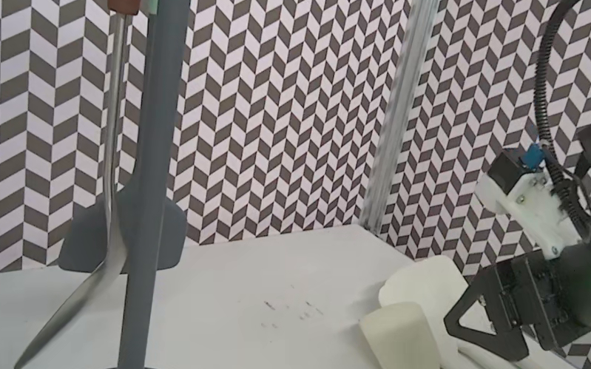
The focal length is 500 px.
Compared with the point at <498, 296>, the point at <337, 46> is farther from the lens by 41.8 centimeters.
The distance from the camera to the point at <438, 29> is 83.2 centimeters.
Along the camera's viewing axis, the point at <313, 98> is 79.5 centimeters out.
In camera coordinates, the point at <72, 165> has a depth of 60.5 centimeters.
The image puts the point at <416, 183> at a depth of 88.7 centimeters.
